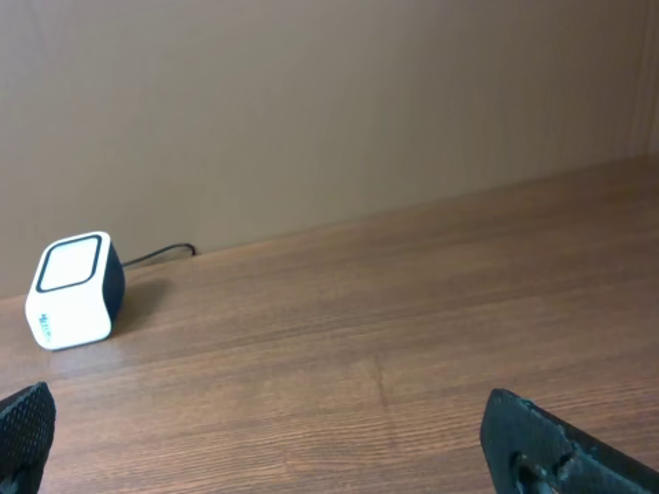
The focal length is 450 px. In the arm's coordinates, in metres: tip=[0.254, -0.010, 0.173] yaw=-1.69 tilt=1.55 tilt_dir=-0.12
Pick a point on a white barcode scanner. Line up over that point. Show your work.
White barcode scanner: at (77, 287)
Where the gripper would land: below the picture
Gap right in the picture ≈ -0.242 m
Gap up in the picture ≈ 0.345 m
Picture right, in the arm's axes = (cos(yaw), sin(yaw)) = (cos(-1.69), sin(-1.69)) = (-0.119, -0.993)
Picture up, in the arm's axes = (-sin(yaw), cos(yaw)) = (0.993, -0.119)
Move = gap right × picture right + gap up × picture up = -0.242 × (-0.119, -0.993) + 0.345 × (0.993, -0.119) = (0.371, 0.199) m
New position = tip + move = (0.254, -0.010) + (0.371, 0.199) = (0.625, 0.189) m
Distance to move = √(0.371² + 0.199²) = 0.421 m
Already lined up (within 0.02 m)? 0.421 ≥ 0.02, so no
